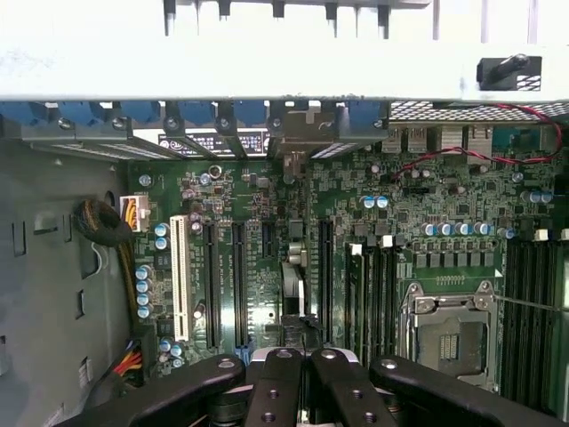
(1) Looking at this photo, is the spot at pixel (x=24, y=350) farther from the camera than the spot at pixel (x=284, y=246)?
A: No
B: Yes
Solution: A
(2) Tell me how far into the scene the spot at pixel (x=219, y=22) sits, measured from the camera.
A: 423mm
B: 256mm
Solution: B
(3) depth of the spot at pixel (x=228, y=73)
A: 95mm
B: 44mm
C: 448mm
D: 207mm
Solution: A
